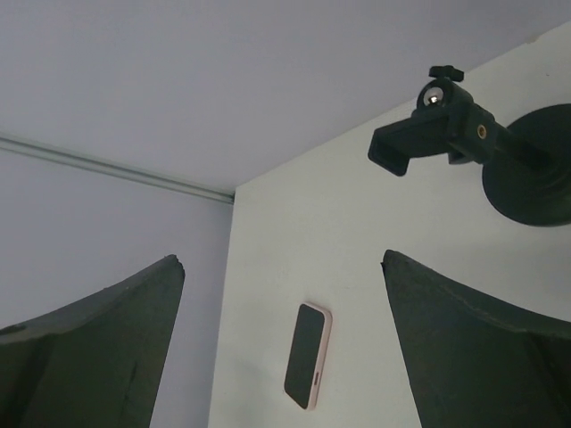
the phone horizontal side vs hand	right
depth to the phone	20.8 inches
